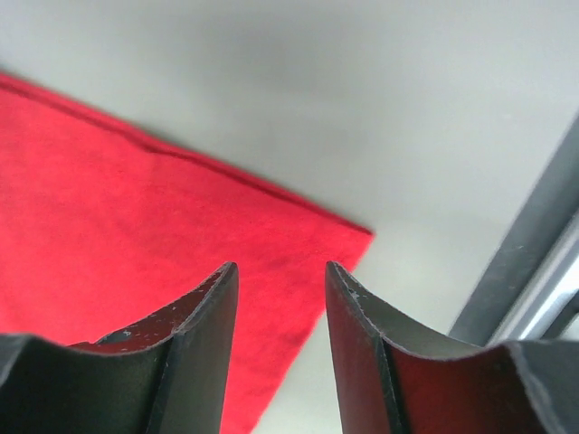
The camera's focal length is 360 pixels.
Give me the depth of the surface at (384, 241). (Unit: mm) 198 mm
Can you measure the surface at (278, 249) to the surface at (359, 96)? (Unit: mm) 95 mm
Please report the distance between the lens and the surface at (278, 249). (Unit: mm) 208 mm
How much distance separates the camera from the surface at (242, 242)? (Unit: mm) 210 mm
